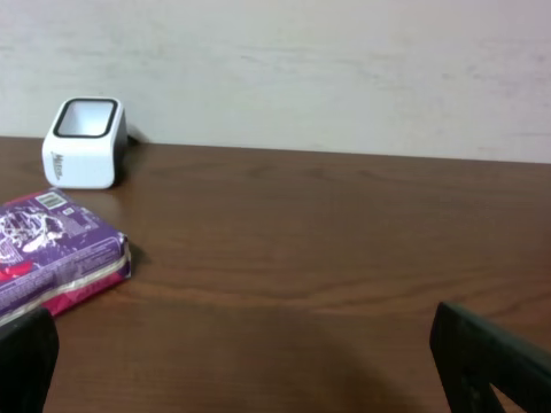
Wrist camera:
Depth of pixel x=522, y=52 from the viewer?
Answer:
57.6 cm
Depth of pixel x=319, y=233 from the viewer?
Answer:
42.6 cm
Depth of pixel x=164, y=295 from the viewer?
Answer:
32.1 cm
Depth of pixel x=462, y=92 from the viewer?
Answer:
60.0 cm
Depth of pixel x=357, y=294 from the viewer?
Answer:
34.8 cm
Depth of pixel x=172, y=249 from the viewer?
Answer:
37.6 cm
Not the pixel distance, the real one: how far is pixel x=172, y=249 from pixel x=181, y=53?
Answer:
32.0 cm
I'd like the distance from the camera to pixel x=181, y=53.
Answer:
54.1 cm
